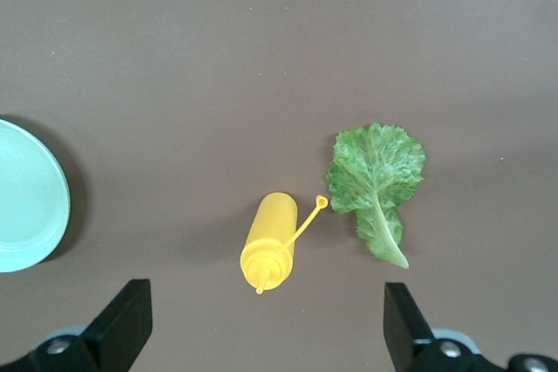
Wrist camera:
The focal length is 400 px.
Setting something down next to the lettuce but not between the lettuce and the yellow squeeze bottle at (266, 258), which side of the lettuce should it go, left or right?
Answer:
right
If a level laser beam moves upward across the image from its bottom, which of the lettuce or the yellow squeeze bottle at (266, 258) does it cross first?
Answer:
the yellow squeeze bottle
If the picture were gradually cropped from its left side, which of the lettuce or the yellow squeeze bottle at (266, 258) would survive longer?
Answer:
the lettuce
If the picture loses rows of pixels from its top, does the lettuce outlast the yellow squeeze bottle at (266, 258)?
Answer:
no
